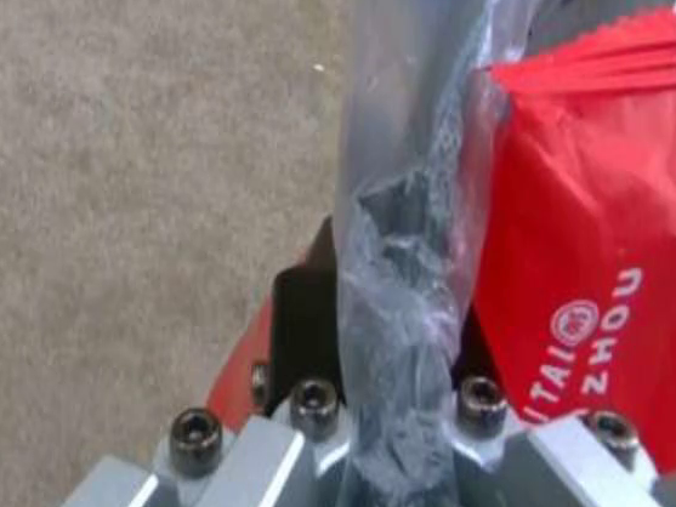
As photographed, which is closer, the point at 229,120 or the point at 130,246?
the point at 130,246

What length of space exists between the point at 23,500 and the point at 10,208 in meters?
0.194

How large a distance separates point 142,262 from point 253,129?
18.1cm

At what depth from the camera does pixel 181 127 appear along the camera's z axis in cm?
60.8

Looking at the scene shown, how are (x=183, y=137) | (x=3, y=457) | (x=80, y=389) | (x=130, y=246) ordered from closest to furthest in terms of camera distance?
(x=3, y=457) < (x=80, y=389) < (x=130, y=246) < (x=183, y=137)

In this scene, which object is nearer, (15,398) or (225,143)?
(15,398)

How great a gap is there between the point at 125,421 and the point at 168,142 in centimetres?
22.7

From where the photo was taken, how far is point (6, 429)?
0.424 meters

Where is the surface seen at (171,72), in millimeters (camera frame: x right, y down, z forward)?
(-181, -148, 635)

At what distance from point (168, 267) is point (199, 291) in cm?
3.3

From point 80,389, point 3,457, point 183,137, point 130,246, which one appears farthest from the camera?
point 183,137

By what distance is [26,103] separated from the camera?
548 mm

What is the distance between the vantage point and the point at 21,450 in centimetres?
42.2

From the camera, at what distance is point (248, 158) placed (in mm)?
626

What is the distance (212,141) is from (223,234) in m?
0.090

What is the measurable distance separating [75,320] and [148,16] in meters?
0.301

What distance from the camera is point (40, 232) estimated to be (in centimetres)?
49.9

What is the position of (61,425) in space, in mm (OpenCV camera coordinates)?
(-212, 99, 440)

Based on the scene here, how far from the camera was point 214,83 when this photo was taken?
0.653 meters

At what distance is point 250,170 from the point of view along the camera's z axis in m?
0.619

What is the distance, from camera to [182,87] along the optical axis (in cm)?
63.1

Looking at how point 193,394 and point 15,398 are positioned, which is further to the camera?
point 193,394

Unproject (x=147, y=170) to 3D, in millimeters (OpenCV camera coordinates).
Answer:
(-186, -61, 569)
